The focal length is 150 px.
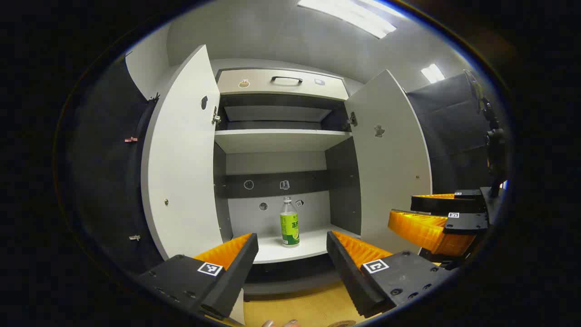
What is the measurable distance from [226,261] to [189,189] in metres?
0.201

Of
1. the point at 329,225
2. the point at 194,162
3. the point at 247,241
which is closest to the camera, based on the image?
the point at 247,241

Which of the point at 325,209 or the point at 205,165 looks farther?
the point at 325,209

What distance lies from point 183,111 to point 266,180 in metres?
0.525

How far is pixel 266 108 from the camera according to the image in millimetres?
562

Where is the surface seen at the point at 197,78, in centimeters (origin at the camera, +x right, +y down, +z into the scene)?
(-19.4, -20.6, 20.4)

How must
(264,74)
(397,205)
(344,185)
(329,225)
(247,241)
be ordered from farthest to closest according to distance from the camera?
(329,225)
(344,185)
(264,74)
(397,205)
(247,241)

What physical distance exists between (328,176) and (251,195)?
0.403 metres

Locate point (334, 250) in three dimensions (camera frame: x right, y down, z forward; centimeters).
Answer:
(4.3, 9.3, 11.3)

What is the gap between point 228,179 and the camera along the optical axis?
0.630 meters

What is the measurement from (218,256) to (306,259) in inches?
29.23

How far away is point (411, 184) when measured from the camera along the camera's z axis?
25.7 centimetres

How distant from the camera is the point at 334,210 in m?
0.675

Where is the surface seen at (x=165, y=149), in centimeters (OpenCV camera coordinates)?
(-17.8, -2.6, 15.0)

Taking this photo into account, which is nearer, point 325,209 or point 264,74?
point 264,74

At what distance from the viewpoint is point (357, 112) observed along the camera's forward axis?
0.442 metres

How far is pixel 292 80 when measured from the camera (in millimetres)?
467

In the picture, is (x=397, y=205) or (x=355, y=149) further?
(x=355, y=149)

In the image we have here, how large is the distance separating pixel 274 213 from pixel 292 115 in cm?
53.7

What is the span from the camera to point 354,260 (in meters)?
0.079

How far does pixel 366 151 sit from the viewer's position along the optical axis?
42.4 cm

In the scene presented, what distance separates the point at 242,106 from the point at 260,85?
0.135 m

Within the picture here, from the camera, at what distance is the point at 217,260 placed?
0.275 ft
